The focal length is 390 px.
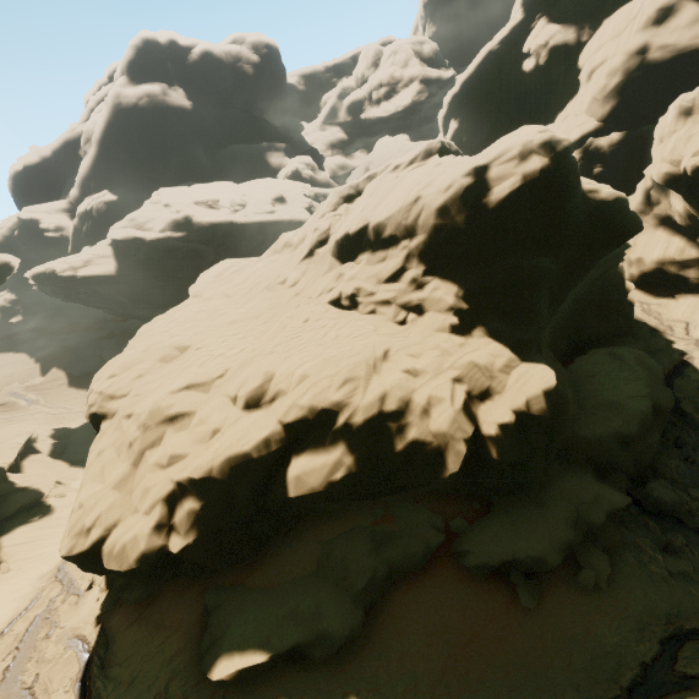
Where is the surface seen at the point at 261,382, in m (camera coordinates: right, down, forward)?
(-2.88, 1.08, 12.60)

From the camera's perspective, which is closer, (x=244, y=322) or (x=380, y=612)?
(x=380, y=612)

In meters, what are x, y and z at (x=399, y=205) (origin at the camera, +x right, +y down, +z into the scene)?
(1.85, -5.38, 14.86)

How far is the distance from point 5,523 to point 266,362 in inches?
960

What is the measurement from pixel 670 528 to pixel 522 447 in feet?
18.4

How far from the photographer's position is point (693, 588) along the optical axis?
10.2m

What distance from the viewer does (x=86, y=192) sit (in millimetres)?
69464

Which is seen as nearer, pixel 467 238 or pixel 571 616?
pixel 571 616

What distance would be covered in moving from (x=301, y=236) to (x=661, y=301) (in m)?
23.0

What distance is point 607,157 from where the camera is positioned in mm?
29941

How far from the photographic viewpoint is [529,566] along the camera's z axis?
10.7 metres

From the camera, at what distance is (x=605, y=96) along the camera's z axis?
98.9ft

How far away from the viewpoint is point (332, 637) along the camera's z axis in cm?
992

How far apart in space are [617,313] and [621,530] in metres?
14.0

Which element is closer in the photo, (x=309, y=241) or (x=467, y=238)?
(x=467, y=238)

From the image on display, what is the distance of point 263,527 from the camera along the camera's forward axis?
11.9m

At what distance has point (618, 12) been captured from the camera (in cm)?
3116

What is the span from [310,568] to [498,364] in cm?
825

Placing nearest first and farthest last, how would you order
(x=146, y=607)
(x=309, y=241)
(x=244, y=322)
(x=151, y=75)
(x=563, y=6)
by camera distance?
(x=146, y=607) < (x=244, y=322) < (x=309, y=241) < (x=563, y=6) < (x=151, y=75)

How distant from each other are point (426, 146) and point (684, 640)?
1992cm

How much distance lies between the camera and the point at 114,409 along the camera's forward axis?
1471 cm

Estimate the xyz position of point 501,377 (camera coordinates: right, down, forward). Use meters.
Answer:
(4.33, 0.82, 11.36)

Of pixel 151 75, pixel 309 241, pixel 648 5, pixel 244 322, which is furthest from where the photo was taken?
pixel 151 75
